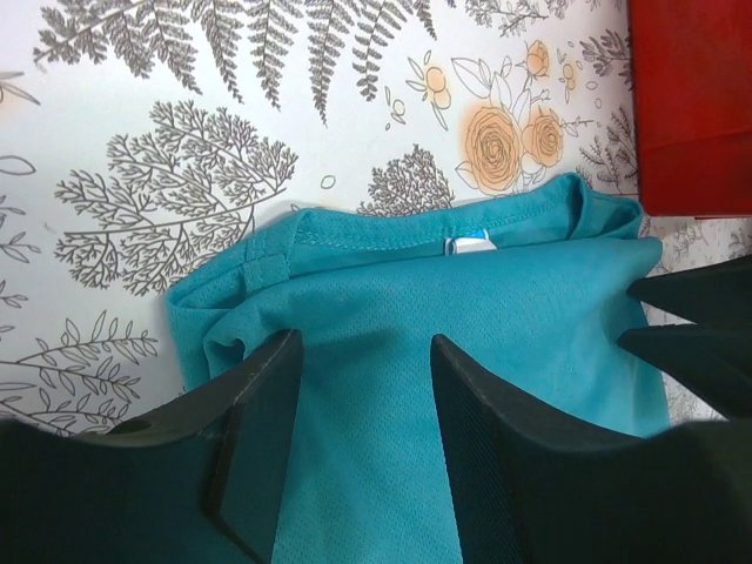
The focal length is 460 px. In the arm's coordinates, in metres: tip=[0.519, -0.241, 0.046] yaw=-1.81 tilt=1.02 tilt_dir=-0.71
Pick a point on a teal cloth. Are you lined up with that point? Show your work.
Teal cloth: pixel (538, 306)
Going straight down, the gripper lands at: (349, 339)
Offset right in the image ≈ 0.087 m
Offset up in the image ≈ 0.009 m
Image right, in the arm's axes = (cos(yaw), sin(yaw)) = (cos(-1.81), sin(-1.81)) = (-0.237, -0.972)
Image up, in the arm's axes = (-sin(yaw), cos(yaw)) = (0.972, -0.237)
Move = offset right · image right + offset up · image up = 0.087 · (-0.237, -0.972) + 0.009 · (0.972, -0.237) = (-0.012, -0.087) m
Goal = tip + move = (0.519, -0.241) + (-0.012, -0.087) = (0.507, -0.328) m
Distance to move = √((-0.012)² + (-0.087)²) = 0.088 m
Lined up (within 0.02 m)? 0.088 ≥ 0.02, so no
